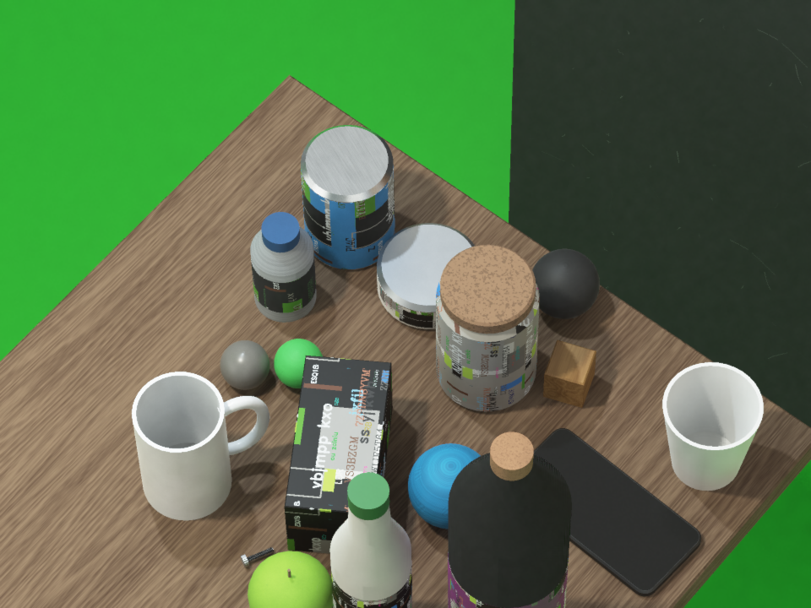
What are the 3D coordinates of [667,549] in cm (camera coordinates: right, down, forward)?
(20.4, 19.1, 272.4)

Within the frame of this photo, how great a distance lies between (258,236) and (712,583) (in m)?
0.886

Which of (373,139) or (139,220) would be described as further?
(139,220)

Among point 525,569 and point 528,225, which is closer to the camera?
point 525,569

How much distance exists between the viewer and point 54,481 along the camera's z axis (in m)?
2.770

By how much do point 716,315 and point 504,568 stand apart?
3.450ft

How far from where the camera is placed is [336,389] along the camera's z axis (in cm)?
272.6

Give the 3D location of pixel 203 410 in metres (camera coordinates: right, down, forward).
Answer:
(-0.157, 0.083, 2.730)

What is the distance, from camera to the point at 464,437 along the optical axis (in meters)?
2.787

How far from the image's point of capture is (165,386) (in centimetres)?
270.0

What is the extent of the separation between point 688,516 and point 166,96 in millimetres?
1225

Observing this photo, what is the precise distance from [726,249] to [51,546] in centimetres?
90.4

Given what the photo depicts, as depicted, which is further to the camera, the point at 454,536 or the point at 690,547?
the point at 690,547

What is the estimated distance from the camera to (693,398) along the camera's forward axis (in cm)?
274.6

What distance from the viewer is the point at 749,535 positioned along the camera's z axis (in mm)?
3522

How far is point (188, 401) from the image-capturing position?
2.725m

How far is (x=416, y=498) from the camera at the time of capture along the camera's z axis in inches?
106.60

